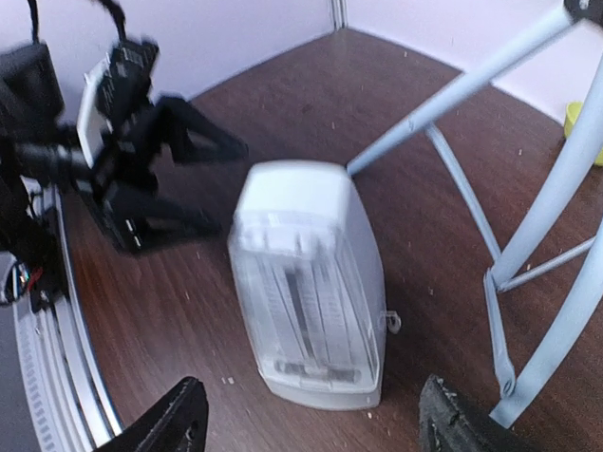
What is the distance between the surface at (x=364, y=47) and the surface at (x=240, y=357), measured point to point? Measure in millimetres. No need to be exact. 601 mm
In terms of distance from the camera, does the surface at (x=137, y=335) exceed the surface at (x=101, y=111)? Yes
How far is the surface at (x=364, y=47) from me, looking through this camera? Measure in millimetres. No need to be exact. 580 mm
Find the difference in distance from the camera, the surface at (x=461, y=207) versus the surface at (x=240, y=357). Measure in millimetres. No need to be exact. 56 mm
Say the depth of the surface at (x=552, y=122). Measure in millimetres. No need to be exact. 387 mm
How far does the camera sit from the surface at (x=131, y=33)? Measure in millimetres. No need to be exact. 445 mm
